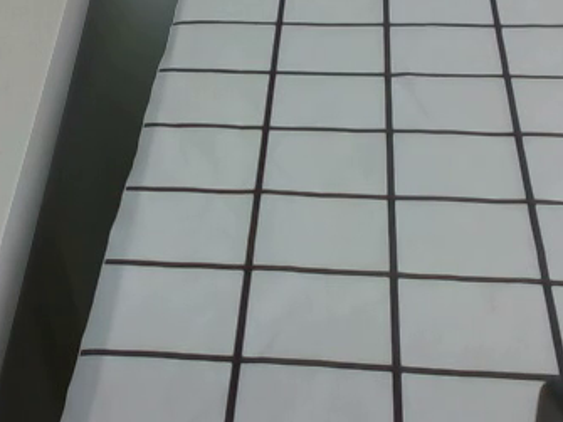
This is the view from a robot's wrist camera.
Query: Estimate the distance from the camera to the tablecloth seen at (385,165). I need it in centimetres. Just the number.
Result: 39
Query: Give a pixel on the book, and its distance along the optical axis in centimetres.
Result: Book not found.
